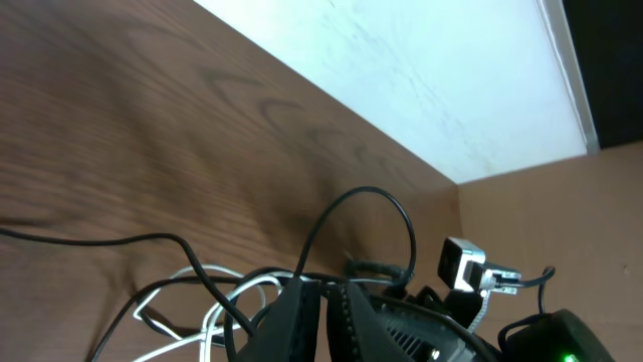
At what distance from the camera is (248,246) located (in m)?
0.425

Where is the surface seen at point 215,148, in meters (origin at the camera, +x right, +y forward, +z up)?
(-0.140, 0.420, 0.043)

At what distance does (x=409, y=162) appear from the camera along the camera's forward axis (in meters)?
0.849

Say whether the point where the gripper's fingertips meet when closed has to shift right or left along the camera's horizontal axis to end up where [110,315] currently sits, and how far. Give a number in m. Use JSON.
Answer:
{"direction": "left", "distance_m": 0.195}

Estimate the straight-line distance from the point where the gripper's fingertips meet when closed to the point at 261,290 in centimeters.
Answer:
35.4

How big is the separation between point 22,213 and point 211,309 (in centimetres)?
19.7

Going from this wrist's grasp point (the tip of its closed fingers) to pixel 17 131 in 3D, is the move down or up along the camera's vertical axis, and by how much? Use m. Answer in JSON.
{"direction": "up", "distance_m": 0.077}

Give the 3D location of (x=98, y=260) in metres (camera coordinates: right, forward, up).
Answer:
(-0.208, 0.299, -0.074)

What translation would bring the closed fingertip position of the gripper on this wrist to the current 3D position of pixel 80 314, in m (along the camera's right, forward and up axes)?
(-0.210, 0.185, -0.082)

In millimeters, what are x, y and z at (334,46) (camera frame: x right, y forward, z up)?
(16, 526, 217)

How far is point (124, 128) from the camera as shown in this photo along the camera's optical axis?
0.341 m

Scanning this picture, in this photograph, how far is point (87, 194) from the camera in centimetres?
30.4

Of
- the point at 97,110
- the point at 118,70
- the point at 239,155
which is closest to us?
the point at 97,110

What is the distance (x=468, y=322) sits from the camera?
295mm

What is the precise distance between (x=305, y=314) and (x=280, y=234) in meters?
0.398

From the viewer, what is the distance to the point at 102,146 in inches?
12.69

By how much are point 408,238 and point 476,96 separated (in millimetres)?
338

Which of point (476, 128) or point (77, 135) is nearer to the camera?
point (77, 135)

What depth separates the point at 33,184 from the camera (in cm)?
27.6

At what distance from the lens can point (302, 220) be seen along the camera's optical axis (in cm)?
50.9

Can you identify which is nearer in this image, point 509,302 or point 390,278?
point 390,278

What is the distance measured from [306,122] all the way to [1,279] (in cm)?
42.7

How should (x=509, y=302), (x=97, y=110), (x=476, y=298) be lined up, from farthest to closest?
(x=509, y=302)
(x=97, y=110)
(x=476, y=298)

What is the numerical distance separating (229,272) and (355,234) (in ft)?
0.887

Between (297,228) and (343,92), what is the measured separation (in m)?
0.292

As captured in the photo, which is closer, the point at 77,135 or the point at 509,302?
the point at 77,135

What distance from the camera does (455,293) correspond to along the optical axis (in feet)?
0.989
